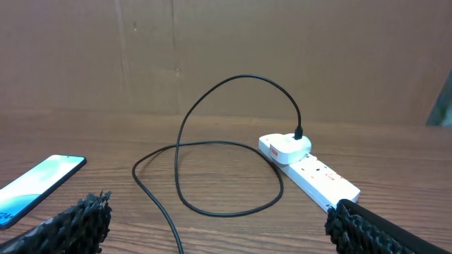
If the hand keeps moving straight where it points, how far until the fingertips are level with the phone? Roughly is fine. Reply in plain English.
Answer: The approach depth from the fingertips to the phone is about 195 millimeters.
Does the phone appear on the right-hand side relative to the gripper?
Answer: No
